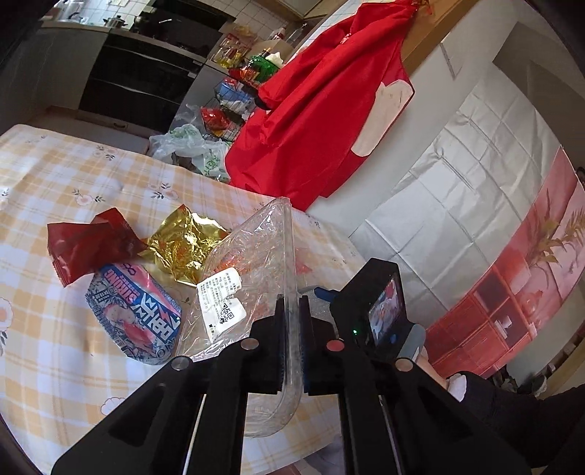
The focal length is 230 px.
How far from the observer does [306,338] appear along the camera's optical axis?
0.082 metres

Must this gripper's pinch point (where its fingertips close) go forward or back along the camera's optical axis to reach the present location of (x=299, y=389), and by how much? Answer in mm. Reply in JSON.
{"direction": "back", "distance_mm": 51}

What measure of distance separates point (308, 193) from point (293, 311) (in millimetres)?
593

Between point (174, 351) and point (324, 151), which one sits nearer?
point (174, 351)

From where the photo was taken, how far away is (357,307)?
0.528 feet

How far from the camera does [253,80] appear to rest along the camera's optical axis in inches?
39.71

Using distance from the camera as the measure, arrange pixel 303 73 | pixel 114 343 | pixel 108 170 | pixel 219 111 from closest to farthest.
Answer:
pixel 114 343 → pixel 108 170 → pixel 303 73 → pixel 219 111

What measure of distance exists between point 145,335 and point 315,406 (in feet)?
0.757

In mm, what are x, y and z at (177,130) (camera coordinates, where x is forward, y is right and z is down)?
(1012, -624, -618)

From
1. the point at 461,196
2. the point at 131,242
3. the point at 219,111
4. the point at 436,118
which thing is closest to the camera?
the point at 131,242

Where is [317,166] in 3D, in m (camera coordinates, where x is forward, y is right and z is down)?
(0.601, 0.075, -0.212)

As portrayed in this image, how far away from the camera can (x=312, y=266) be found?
0.524m

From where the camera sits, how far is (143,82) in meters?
1.071

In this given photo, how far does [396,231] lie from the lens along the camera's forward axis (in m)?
0.851

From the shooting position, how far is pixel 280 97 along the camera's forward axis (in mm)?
546

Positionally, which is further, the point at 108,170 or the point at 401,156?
the point at 401,156

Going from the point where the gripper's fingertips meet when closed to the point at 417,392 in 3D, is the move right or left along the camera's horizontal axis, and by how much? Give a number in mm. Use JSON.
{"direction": "right", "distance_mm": 39}

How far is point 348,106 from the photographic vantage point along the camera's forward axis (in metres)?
0.498

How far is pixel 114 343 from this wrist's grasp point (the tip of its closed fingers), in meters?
0.191

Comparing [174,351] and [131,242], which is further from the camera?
[131,242]

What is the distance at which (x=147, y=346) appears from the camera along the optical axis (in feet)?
0.536

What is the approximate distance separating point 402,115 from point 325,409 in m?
0.795

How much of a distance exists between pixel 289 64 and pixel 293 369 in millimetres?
732

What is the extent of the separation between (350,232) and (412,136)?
18.71 inches

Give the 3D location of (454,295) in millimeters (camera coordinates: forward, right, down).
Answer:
(765, 707, 225)

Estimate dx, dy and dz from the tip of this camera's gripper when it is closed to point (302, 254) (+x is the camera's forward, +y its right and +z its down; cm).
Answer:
(40.7, 2.8, -0.7)

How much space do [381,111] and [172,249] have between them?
60.4cm
